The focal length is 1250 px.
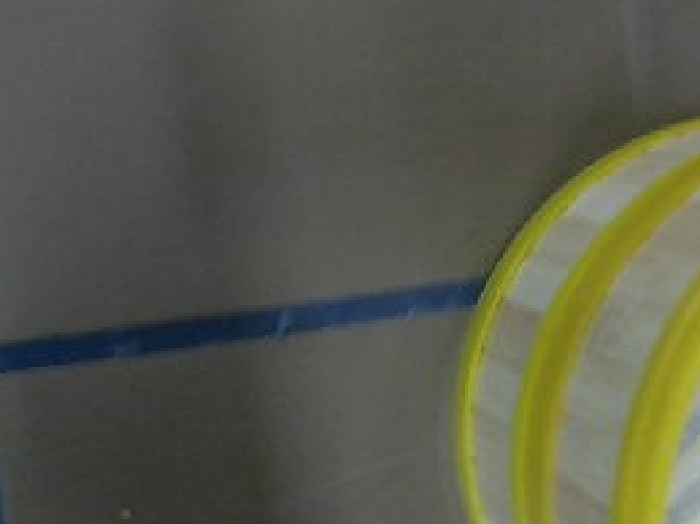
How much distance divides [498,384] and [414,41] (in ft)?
0.383

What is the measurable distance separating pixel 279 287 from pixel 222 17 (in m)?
0.092

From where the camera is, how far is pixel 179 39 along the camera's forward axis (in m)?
0.405

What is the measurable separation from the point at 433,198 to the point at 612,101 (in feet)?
0.234

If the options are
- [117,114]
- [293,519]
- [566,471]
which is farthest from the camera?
[293,519]

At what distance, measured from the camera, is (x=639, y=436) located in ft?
1.078

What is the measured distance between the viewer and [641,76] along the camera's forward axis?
1.457 feet

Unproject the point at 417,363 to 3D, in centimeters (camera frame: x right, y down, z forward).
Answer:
(2.3, 3.4, 43.7)

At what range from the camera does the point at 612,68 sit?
17.38 inches

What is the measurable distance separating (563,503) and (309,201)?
12.8 cm

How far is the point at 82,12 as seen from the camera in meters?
0.397

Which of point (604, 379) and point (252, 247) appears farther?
point (252, 247)

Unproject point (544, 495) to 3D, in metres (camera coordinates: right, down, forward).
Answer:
(0.055, 0.067, 0.374)

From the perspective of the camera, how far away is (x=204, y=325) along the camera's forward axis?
0.418m

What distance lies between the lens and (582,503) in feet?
1.153

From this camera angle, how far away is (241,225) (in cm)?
41.7

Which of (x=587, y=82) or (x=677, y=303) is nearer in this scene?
(x=677, y=303)

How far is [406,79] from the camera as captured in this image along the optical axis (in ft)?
1.393

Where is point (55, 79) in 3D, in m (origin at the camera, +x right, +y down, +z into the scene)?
(-0.095, -0.059, 0.397)

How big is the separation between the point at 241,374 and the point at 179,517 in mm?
52

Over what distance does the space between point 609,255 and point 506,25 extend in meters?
0.095

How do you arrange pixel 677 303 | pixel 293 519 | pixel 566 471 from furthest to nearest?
pixel 293 519 → pixel 566 471 → pixel 677 303

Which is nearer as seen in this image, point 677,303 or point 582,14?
point 677,303
